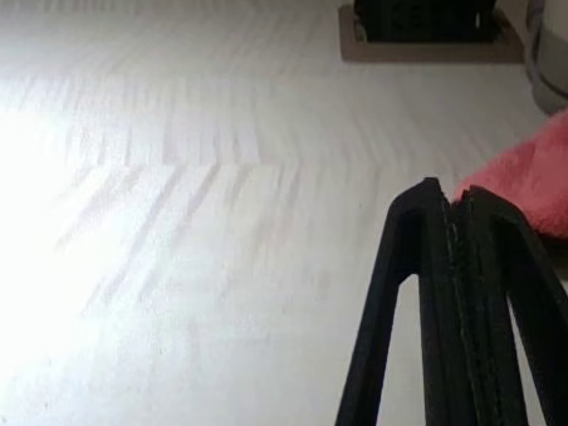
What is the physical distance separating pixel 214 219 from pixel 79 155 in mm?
108

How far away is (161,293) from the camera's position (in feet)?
1.181

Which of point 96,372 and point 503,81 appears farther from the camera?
point 503,81

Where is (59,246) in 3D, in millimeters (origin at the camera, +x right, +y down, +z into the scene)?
(-103, 16, 394)

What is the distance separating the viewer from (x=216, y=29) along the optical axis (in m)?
0.644

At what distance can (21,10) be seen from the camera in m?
0.687

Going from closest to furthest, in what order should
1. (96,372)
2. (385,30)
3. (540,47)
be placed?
(96,372)
(540,47)
(385,30)

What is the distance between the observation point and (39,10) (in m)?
0.681

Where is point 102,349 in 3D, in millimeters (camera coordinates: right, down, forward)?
(-70, 55, 331)

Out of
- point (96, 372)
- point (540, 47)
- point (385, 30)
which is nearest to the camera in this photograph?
point (96, 372)

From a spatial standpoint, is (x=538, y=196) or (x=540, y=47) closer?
(x=538, y=196)

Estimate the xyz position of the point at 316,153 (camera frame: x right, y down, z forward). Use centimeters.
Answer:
(2.0, -3.3, 46.6)

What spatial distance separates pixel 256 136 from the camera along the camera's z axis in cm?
48.7

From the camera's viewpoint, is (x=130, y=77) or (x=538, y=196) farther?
(x=130, y=77)

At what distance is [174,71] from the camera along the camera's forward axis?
0.572 metres

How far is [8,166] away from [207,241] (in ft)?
0.454

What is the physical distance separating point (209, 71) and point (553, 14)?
23.3cm

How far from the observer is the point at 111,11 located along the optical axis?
0.680 meters

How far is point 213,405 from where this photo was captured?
30.1 centimetres

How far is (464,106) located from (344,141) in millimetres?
93

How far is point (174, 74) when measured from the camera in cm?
56.7

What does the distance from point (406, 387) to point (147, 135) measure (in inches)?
9.94

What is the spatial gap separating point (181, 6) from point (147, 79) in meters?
0.154
